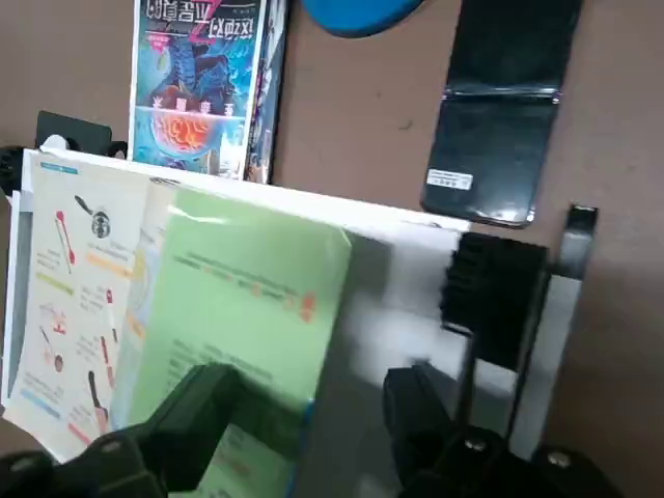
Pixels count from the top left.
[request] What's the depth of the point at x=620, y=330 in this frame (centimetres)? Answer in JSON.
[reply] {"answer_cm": 23.2}
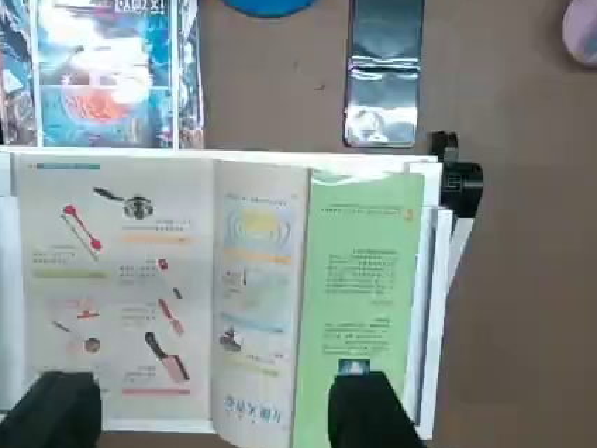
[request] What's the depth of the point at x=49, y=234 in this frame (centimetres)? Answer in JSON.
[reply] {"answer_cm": 45.0}
